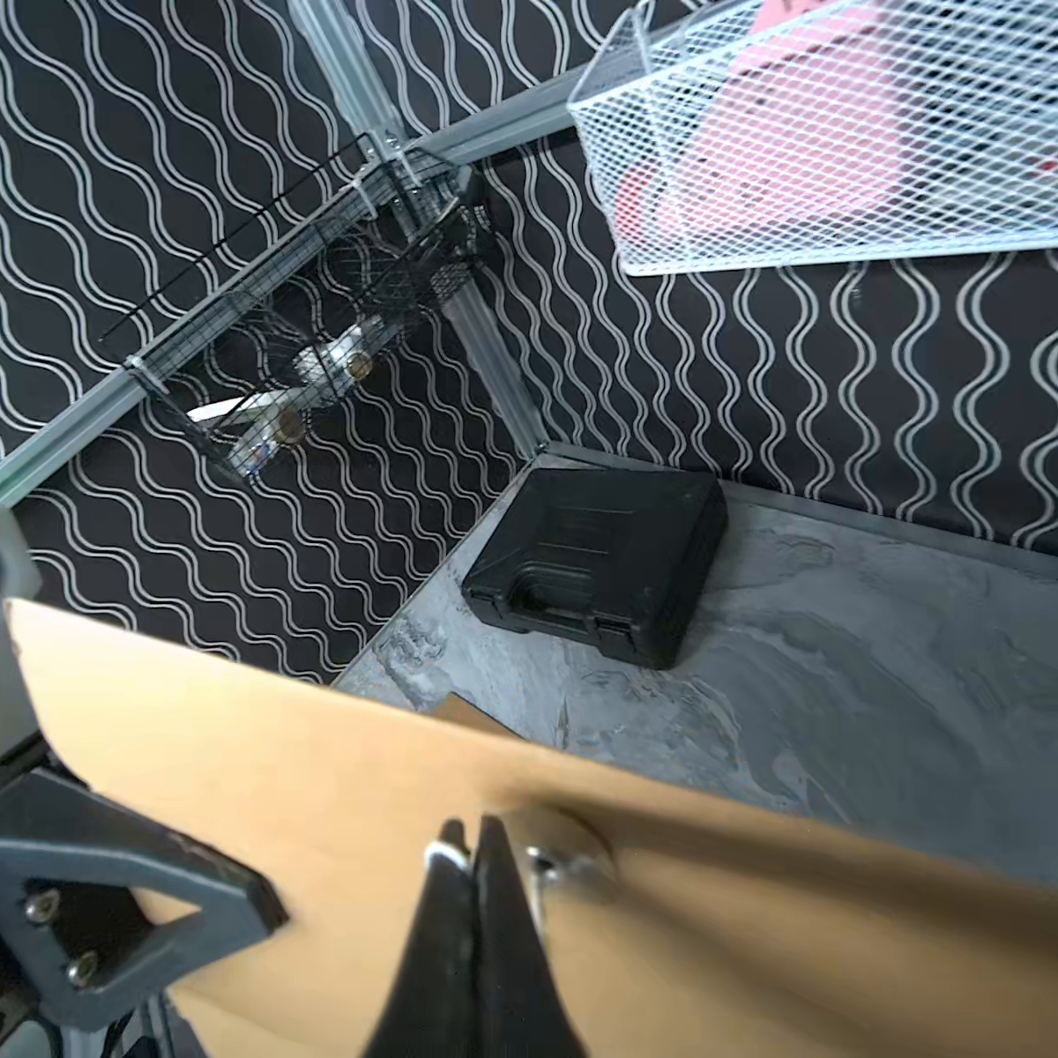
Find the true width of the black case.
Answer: ~230 mm
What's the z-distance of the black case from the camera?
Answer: ~587 mm
